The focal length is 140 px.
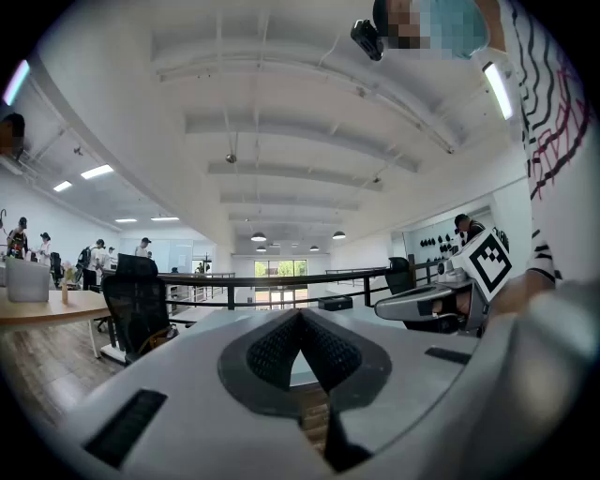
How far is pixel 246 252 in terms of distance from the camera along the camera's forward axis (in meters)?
5.942

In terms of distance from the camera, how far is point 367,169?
3.784 m

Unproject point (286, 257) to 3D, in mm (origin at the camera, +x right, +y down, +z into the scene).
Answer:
(-546, 736, 5948)

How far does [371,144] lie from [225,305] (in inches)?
165.76

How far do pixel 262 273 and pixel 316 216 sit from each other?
3.355m

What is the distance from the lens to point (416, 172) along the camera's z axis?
3430 mm

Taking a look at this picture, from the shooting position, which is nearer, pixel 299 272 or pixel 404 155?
pixel 404 155

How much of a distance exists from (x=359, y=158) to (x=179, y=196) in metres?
4.391

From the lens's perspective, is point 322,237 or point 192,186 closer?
point 192,186

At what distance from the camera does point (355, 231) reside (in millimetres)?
6117

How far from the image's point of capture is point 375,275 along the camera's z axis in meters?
1.545

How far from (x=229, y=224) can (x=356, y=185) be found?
538.7cm

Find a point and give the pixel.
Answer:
(300, 323)

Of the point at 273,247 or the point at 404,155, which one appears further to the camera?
the point at 273,247

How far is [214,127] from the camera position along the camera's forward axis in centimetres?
200.2

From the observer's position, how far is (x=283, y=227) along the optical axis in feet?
20.944

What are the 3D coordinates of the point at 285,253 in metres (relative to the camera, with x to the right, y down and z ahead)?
(-0.592, 0.583, 6.012)

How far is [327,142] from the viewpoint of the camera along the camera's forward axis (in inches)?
103.35
